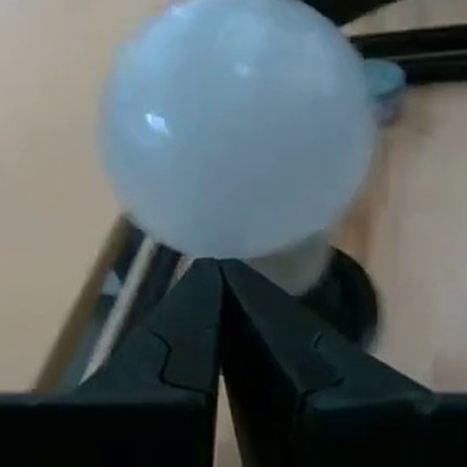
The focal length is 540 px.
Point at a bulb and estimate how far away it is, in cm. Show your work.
Location: (235, 120)
Endpoints: (100, 122), (376, 122)
Size in the image = 376 − 100 = 276 px
Physical size ≈ 5.9 cm
Depth = focal length × physical size / size in the image = 540 × 5.9 / 276 = 11.5 cm
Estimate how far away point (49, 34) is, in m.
0.900
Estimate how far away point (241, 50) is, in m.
0.110
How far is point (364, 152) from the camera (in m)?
0.113
